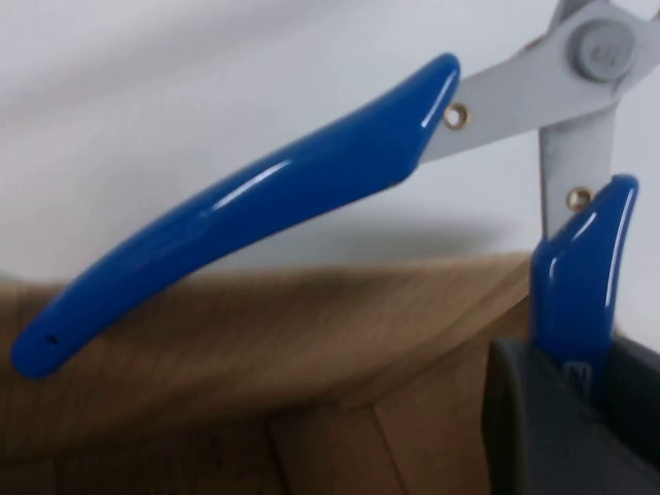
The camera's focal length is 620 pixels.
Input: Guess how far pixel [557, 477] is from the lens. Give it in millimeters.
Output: 68 millimeters.
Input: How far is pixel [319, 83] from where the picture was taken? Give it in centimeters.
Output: 33 centimeters.
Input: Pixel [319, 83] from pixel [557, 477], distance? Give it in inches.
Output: 11 inches.
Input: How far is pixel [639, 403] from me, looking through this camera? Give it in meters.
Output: 0.09 meters.
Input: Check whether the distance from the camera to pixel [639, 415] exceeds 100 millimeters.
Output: Nope.
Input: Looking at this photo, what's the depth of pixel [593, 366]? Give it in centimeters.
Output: 10 centimeters.
